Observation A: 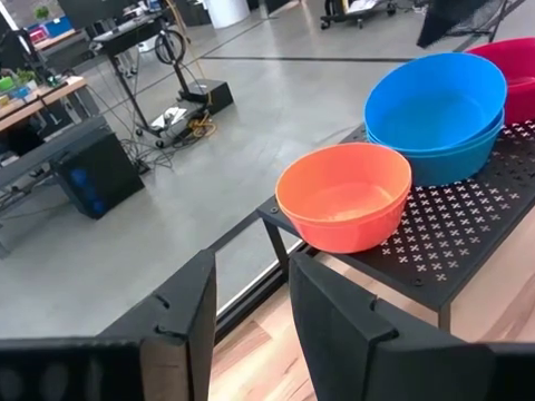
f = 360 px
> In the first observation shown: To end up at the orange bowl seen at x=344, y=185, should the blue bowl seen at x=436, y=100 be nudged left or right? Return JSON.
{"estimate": "left"}
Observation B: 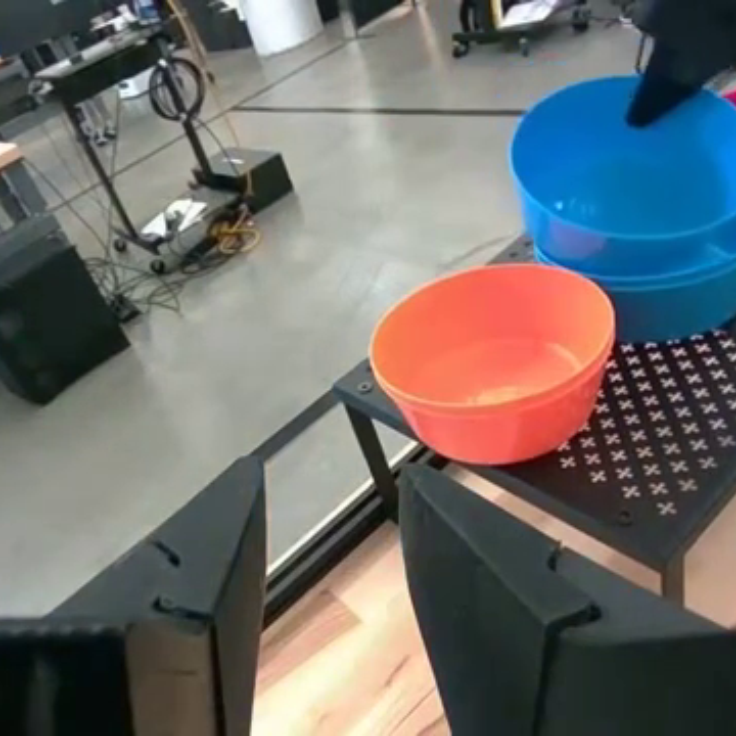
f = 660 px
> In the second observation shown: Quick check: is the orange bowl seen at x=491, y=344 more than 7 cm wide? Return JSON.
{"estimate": true}
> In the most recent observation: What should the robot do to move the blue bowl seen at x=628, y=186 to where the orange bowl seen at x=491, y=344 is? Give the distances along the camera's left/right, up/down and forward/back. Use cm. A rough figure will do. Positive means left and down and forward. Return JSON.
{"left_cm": 9, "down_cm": 9, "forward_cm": -1}
